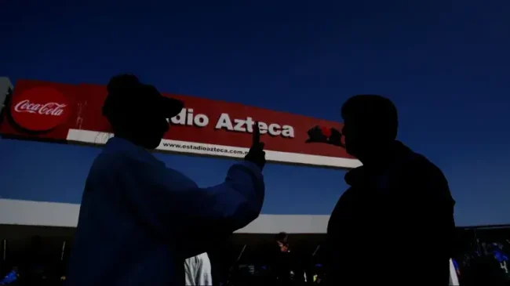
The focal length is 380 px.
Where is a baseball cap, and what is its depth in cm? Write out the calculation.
Position in the image: (137, 99)
Opposite edges: (108, 92), (183, 107)
Apparent size = sqrt((183 - 108)**2 + (107 - 92)**2) = 76 px
Actual size ~ 26.0 cm
Depth = focal length * actual size / apparent size = 380 * 26.0 / 76 = 130.0 cm
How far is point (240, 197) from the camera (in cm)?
118.5
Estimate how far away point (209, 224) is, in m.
1.16
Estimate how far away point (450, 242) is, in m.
1.20
